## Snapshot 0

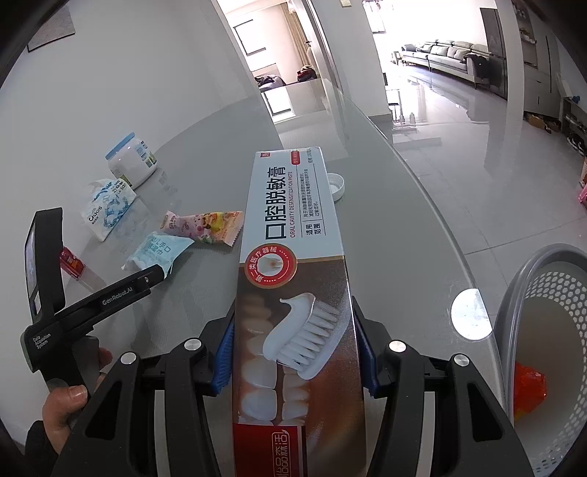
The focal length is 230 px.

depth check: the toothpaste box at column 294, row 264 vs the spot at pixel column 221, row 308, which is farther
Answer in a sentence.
The spot at pixel column 221, row 308 is the more distant one.
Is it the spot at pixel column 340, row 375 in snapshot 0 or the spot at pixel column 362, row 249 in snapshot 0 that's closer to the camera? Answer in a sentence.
The spot at pixel column 340, row 375 in snapshot 0 is closer to the camera.
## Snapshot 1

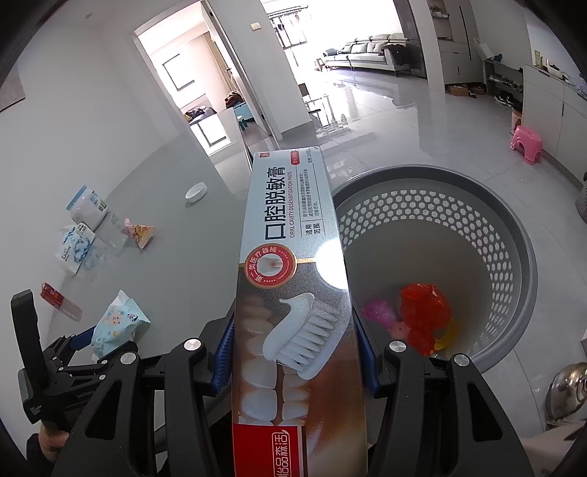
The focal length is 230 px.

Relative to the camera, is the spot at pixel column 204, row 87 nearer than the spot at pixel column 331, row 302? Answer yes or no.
No
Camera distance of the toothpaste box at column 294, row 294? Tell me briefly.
About 9.8 centimetres from the camera.
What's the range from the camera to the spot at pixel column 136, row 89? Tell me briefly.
130.3 centimetres.
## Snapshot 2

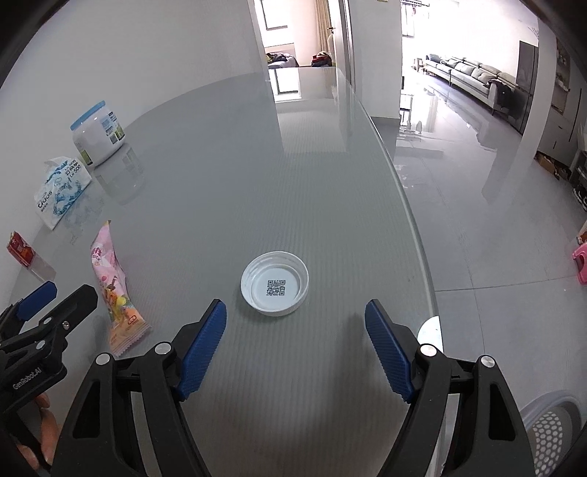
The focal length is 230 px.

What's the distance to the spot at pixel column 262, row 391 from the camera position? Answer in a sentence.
It's roughly 10.5 centimetres from the lens.
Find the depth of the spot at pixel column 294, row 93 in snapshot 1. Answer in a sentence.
The spot at pixel column 294, row 93 in snapshot 1 sits about 189.8 centimetres away.
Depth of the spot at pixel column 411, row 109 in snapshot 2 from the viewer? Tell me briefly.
207.6 centimetres.
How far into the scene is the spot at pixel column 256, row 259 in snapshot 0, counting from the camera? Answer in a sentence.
The camera is 11.0 centimetres from the spot at pixel column 256, row 259 in snapshot 0.
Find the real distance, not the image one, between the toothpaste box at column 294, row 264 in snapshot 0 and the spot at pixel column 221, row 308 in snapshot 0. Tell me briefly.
About 11.0 centimetres, straight-line.
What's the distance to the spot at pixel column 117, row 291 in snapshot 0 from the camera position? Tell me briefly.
Approximately 14.0 centimetres.
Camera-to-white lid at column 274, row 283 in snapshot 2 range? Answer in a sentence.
I'd say 13.4 centimetres.
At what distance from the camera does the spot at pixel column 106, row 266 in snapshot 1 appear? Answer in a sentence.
It's 35.7 centimetres away.
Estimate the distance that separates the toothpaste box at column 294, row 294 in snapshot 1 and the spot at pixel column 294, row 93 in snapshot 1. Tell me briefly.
~242.6 centimetres
